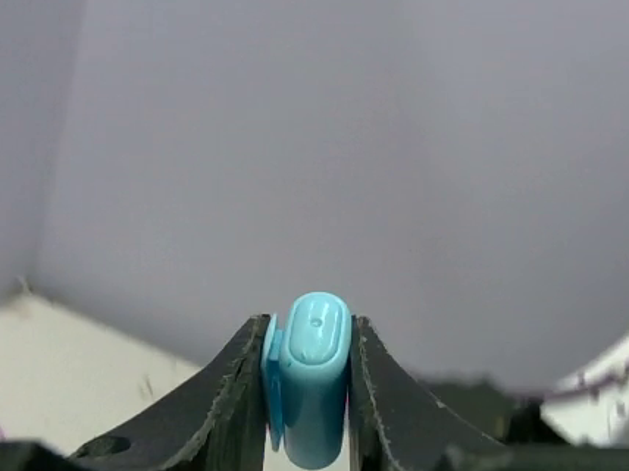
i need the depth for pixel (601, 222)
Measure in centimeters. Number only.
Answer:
70
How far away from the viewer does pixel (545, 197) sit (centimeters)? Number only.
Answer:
71
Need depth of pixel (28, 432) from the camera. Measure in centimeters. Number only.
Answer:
64
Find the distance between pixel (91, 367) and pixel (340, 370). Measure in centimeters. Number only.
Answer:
75
